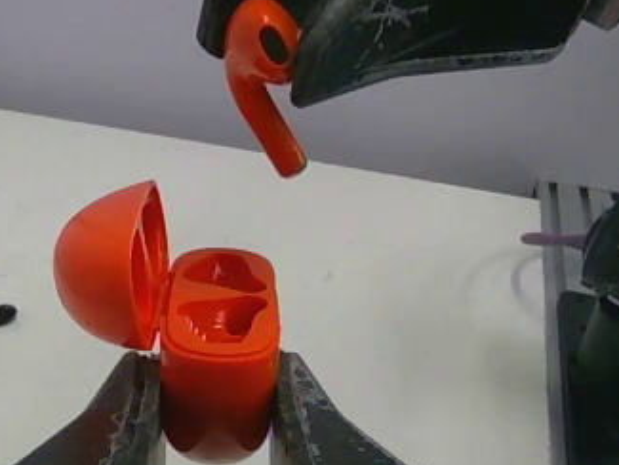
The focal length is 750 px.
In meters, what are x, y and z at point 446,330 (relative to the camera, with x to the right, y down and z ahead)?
(0.099, 0.073, 0.562)

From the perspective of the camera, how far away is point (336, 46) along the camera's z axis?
12.6cm

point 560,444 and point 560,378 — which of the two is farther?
point 560,378

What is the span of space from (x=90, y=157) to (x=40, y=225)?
13.9 centimetres

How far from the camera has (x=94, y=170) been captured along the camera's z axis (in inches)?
28.61

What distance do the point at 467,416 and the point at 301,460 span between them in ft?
1.38

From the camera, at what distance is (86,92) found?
849 mm

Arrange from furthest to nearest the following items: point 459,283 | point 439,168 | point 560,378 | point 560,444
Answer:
point 439,168 → point 459,283 → point 560,378 → point 560,444

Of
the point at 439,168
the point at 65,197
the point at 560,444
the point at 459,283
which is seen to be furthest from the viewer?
the point at 439,168

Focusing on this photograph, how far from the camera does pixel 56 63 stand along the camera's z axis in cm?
84.1

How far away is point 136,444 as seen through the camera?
0.09m

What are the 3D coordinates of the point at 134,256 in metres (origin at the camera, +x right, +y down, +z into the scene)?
(-0.029, 0.004, 0.122)

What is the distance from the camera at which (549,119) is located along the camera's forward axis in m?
0.77

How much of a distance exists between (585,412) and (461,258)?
18.8 cm

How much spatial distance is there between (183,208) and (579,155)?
1.299ft

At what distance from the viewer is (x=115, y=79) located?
32.82 inches

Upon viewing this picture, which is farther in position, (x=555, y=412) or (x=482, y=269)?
(x=482, y=269)

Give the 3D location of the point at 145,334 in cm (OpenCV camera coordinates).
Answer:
(-2.7, 1.7, 12.2)

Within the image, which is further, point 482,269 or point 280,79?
point 482,269

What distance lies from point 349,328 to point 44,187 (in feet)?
1.08

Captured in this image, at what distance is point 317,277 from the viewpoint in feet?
1.99

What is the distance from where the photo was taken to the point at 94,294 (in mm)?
119

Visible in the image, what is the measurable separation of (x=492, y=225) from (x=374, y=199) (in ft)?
0.36
